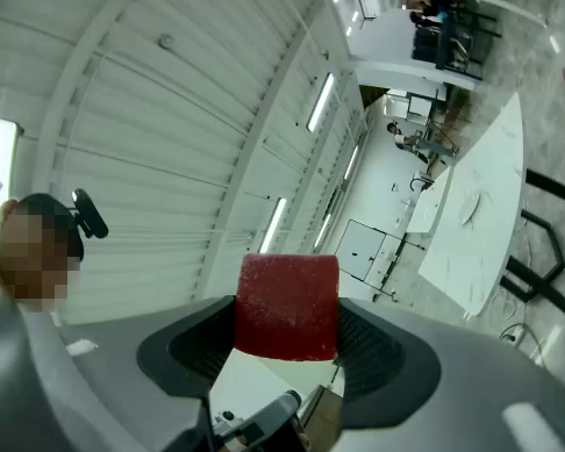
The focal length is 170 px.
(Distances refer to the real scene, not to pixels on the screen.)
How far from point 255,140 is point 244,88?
0.669 m

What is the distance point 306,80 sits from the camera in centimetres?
254.8

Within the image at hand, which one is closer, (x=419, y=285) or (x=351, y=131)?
(x=419, y=285)

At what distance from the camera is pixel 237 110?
1883mm

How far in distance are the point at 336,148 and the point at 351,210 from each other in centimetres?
212.1

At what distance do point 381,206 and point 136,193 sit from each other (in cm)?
590.3

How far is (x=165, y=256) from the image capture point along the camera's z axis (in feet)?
6.401

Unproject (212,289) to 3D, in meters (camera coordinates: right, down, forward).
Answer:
(-1.241, 1.137, 2.929)

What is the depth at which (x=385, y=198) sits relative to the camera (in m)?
5.040

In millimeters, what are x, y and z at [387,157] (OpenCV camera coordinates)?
(3415, -2199, 4902)

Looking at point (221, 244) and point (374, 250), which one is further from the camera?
point (374, 250)

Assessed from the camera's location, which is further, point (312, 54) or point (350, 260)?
point (350, 260)

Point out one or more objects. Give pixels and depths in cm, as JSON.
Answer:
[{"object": "red meat", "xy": [287, 306], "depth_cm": 10.0}]

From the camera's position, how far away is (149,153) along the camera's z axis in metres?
1.352

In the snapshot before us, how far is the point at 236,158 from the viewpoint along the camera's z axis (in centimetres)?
222.6

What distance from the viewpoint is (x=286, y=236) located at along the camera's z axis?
414.2 cm

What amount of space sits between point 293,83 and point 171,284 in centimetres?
359.0

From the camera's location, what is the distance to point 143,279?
178.0 centimetres
